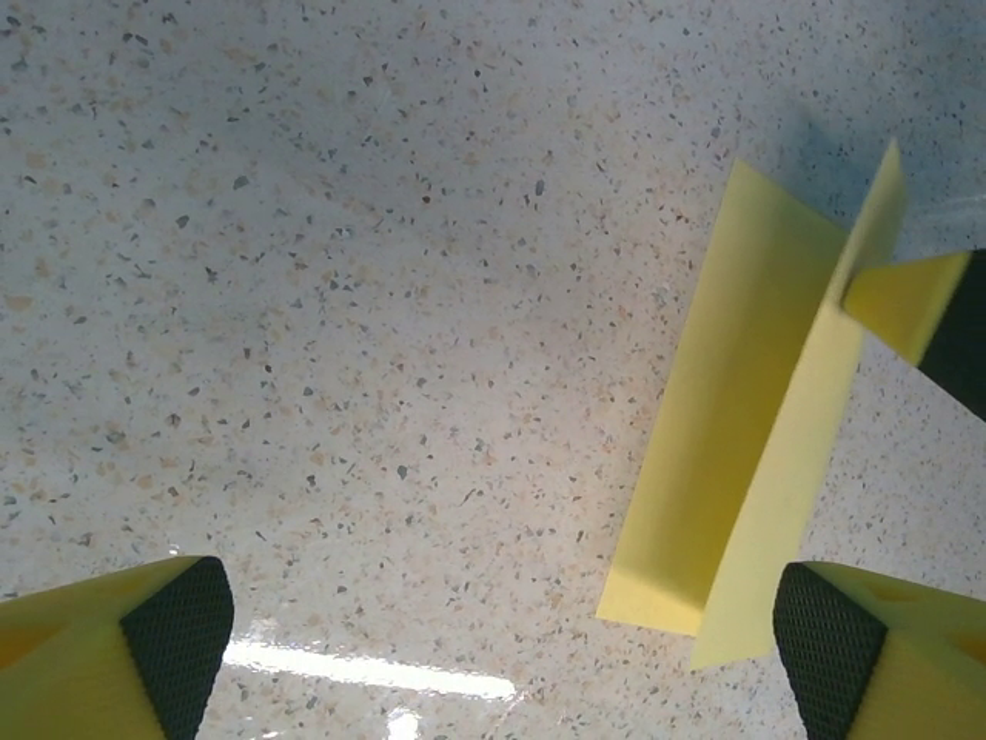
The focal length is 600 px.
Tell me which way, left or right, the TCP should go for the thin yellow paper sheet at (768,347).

right

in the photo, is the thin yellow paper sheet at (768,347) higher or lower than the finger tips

higher

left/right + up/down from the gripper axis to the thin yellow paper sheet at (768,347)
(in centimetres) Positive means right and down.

(11.3, 3.5)

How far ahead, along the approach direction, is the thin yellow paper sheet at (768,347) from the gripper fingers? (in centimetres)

16.6

